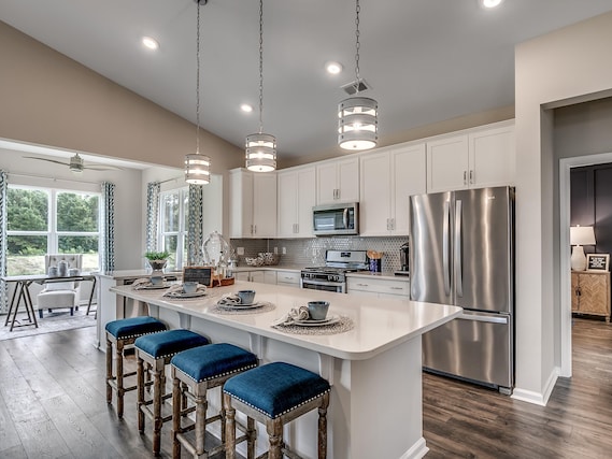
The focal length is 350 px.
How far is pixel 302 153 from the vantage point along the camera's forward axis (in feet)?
18.7

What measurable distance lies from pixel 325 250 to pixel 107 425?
3.51 meters

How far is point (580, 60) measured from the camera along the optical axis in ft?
8.84

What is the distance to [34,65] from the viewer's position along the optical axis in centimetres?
381

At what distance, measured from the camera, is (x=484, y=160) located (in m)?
3.48

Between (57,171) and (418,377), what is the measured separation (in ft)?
25.6

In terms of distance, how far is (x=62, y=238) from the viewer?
7299mm

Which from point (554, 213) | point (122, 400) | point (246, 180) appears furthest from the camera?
point (246, 180)

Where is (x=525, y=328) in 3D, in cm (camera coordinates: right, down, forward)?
(182, 82, 292)

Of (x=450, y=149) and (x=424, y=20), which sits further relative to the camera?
(x=450, y=149)

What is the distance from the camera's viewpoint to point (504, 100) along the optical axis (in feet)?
11.9

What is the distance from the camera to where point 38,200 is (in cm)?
698

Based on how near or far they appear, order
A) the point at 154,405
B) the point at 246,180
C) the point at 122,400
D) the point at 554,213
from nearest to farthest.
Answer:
the point at 154,405, the point at 122,400, the point at 554,213, the point at 246,180

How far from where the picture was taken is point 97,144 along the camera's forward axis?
13.9 ft

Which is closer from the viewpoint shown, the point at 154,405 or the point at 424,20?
the point at 154,405

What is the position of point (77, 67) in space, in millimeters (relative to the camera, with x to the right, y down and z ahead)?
(-2652, -1890, 4127)

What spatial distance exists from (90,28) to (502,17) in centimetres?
381

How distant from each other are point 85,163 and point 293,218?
15.7 feet

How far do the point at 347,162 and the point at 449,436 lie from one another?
131 inches

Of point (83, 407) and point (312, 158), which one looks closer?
point (83, 407)

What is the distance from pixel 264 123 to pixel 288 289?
9.58 feet

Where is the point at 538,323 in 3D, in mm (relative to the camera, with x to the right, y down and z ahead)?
(1887, 760, 2857)

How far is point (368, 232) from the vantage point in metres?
4.52
